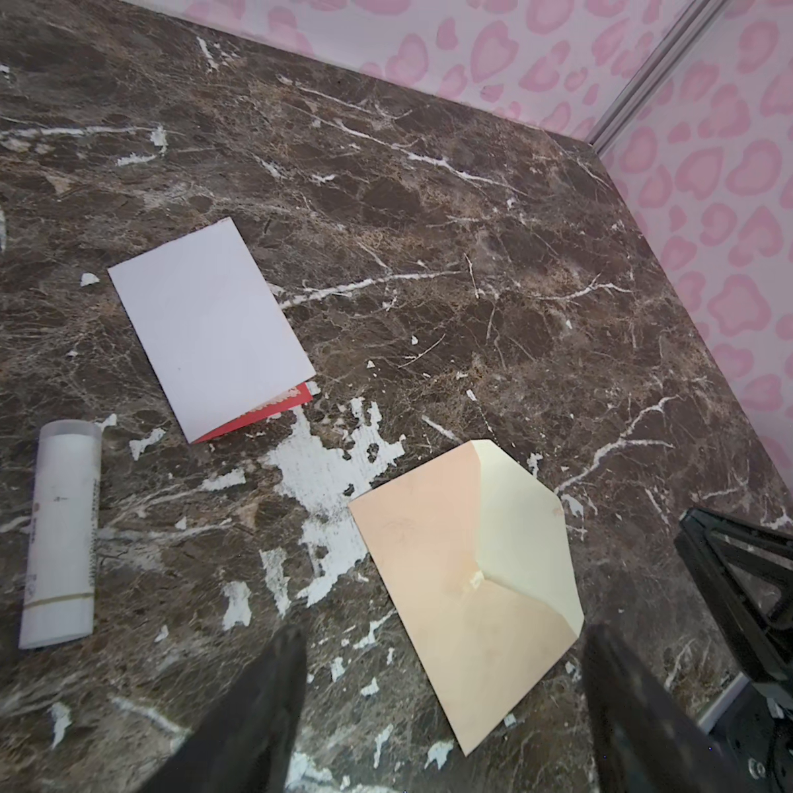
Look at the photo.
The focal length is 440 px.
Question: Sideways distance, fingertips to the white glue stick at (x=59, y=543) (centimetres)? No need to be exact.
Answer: left: 17 cm

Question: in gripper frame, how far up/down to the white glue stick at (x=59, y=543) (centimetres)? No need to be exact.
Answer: down: 6 cm

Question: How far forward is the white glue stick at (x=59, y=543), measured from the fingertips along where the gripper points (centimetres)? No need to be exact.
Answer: 9 cm

